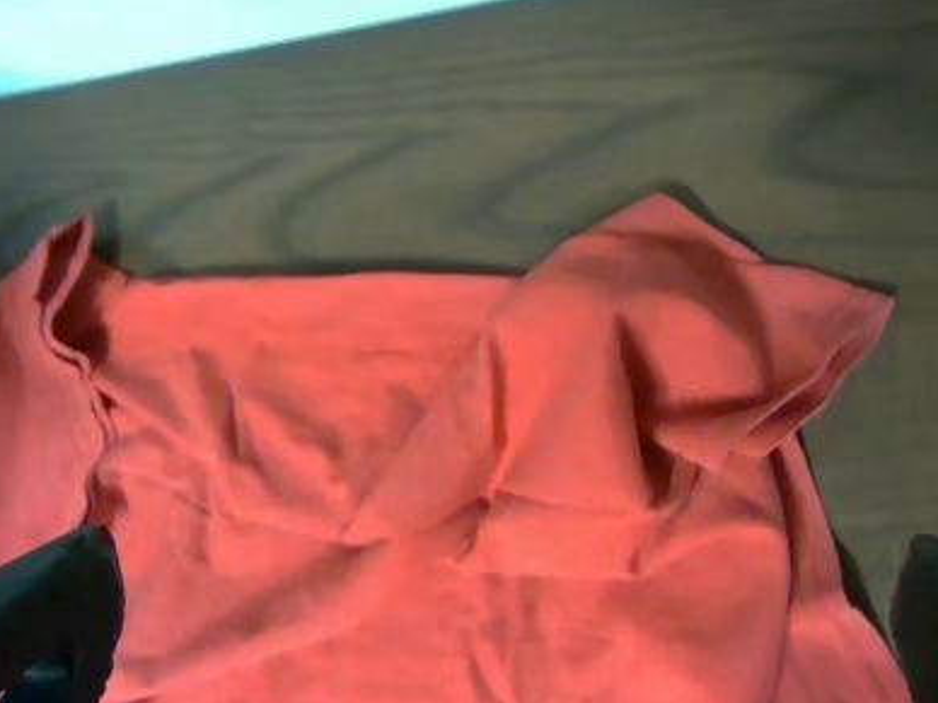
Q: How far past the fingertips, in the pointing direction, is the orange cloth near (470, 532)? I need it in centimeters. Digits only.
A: 16.9
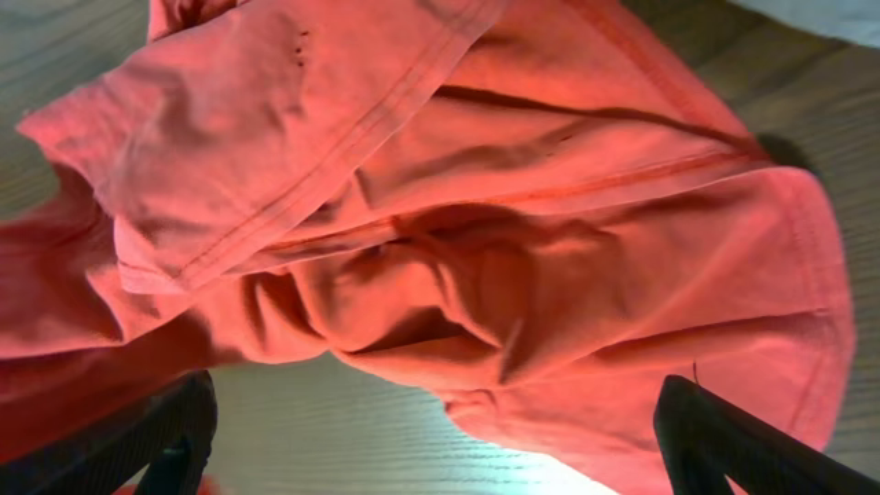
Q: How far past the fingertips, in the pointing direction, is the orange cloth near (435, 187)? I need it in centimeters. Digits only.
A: 11.8
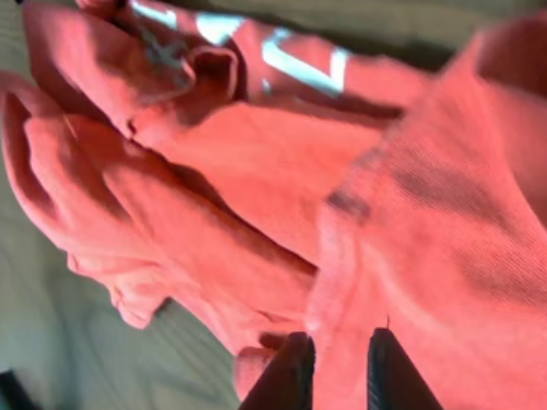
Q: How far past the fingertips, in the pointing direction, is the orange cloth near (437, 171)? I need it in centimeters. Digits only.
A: 5.5
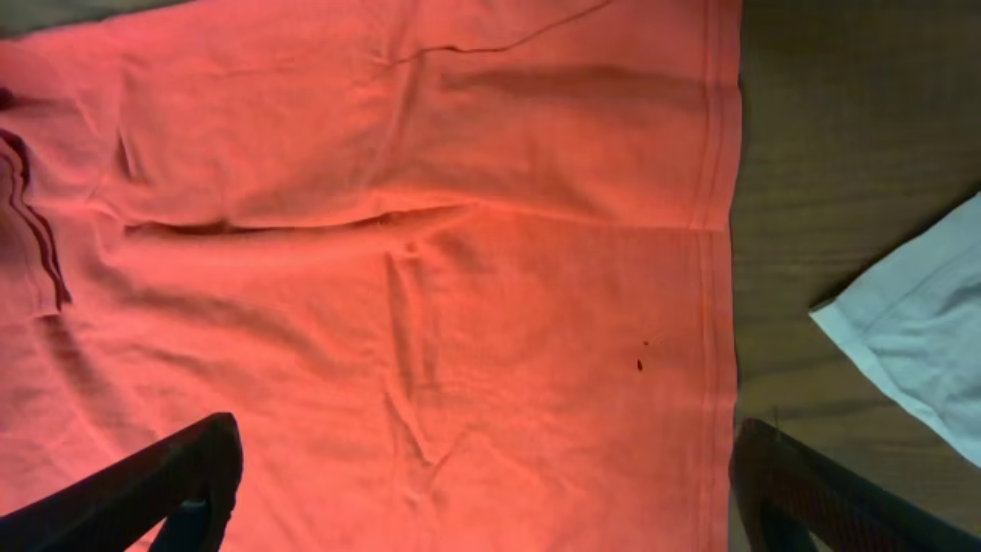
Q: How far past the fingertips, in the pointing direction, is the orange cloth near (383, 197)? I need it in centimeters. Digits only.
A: 18.3
